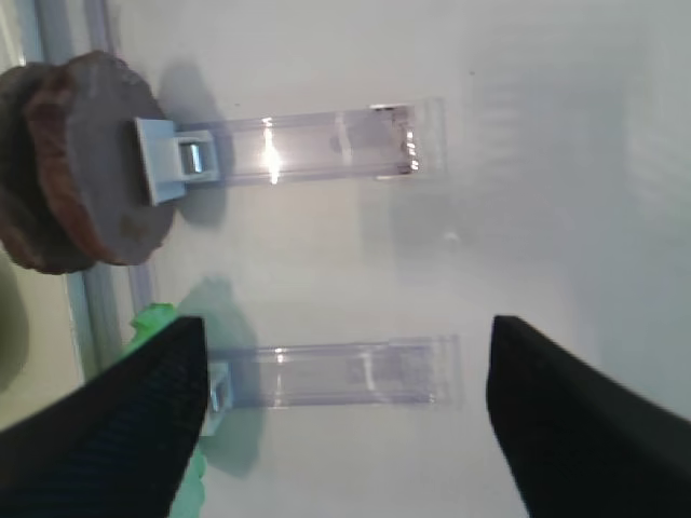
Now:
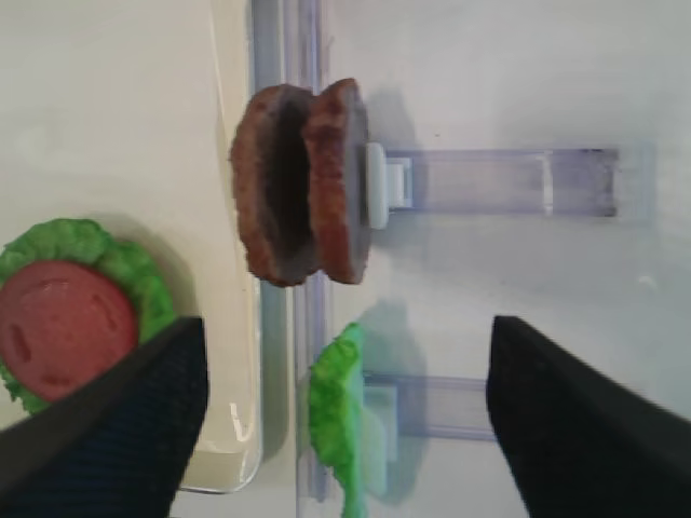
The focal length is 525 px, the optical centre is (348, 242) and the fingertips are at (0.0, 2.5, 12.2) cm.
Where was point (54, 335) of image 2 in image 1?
out of view
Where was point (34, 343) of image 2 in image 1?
out of view
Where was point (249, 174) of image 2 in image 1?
out of view
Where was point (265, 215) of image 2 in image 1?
[7, 201]
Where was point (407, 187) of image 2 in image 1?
[207, 159]
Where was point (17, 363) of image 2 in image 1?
out of view
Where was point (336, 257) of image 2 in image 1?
[83, 238]
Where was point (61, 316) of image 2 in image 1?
out of view
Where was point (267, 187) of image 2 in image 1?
[4, 172]
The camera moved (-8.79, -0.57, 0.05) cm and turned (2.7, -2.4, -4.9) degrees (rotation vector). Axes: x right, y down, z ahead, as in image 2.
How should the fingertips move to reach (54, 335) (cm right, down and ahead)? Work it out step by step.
Same point in image 1: out of view, so can't triangulate
Depth ≈ 29.3 cm
Right of the camera ≈ -16.2 cm
Down from the camera ≈ 5.1 cm
Offset = (right, down, depth) − fingertips = (-16.2, 5.1, 29.3) − (0.0, 2.5, 12.2) = (-16.2, 2.6, 17.1) cm
Between the fingers? no
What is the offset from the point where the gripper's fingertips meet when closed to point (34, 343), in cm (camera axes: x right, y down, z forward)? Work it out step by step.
Same point in image 1: out of view, so can't triangulate
Depth ≈ 29.5 cm
Right of the camera ≈ -17.5 cm
Down from the camera ≈ 5.6 cm
Offset = (right, down, depth) − fingertips = (-17.5, 5.6, 29.5) − (0.0, 2.5, 12.2) = (-17.5, 3.1, 17.3) cm
Between the fingers? no
